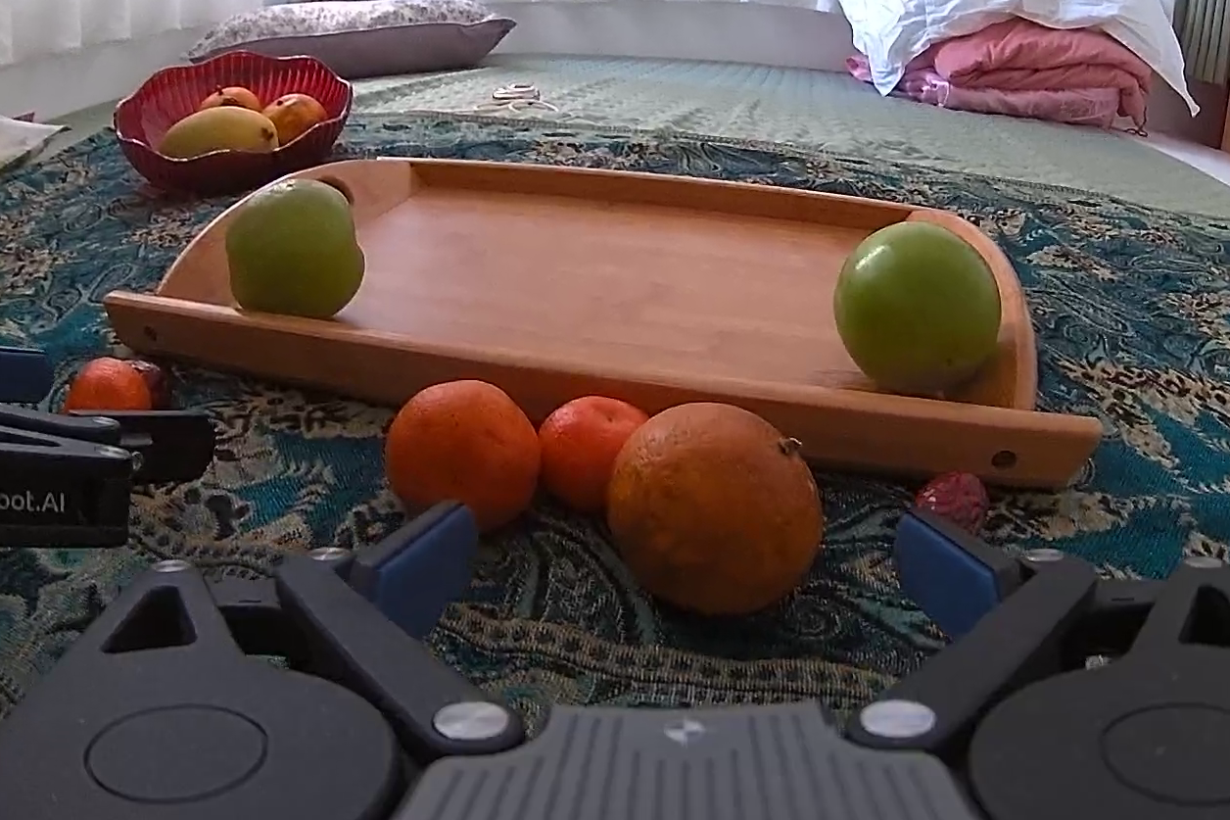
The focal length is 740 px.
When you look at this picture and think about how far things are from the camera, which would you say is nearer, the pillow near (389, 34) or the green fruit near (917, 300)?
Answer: The green fruit.
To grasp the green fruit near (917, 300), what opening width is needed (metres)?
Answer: 0.056 metres.
